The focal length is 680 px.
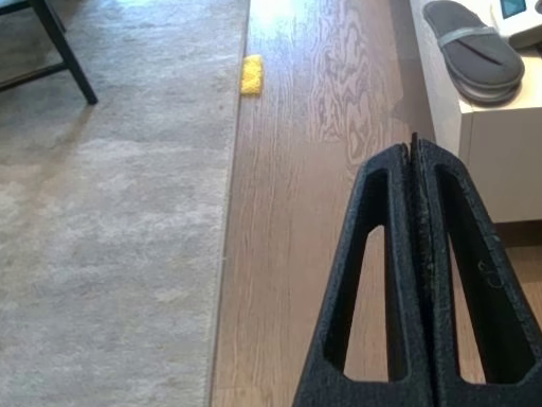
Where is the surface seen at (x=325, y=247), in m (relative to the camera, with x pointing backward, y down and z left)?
(-1.448, 0.095, -0.113)

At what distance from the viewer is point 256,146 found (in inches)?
65.33

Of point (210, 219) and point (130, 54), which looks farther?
point (130, 54)

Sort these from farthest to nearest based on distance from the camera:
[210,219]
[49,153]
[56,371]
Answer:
[49,153]
[210,219]
[56,371]

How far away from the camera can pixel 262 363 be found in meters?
1.284

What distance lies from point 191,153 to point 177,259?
1.035ft

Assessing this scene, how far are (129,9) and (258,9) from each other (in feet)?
1.313

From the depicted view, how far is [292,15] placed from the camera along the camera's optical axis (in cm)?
200.4

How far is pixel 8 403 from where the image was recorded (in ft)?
4.279

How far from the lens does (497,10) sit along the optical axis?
1.177m

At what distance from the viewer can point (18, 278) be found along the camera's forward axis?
1.494 m

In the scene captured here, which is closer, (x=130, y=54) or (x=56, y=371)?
(x=56, y=371)

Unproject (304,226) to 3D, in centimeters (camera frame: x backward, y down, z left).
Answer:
(-148.2, 5.0, -7.0)

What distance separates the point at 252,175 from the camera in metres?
1.603

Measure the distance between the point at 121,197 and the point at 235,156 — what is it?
11.01 inches

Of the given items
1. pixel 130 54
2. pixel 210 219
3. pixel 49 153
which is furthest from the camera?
pixel 130 54

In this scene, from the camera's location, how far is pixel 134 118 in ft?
5.852

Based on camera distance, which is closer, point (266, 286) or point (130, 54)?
point (266, 286)

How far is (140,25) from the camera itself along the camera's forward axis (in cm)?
205.6

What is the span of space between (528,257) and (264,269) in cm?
55.0

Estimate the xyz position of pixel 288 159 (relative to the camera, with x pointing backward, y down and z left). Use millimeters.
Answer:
(-1619, -104, -38)

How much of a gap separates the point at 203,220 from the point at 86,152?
39.5 cm

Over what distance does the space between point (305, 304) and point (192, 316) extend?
22.4cm
